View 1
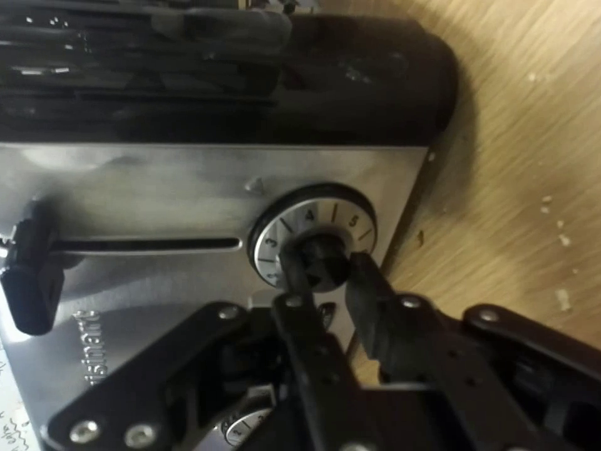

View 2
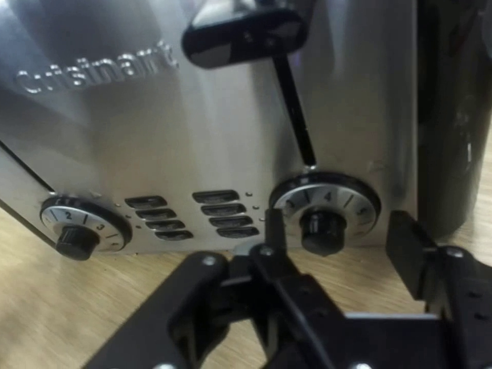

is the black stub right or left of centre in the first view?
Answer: left
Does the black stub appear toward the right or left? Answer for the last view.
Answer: right
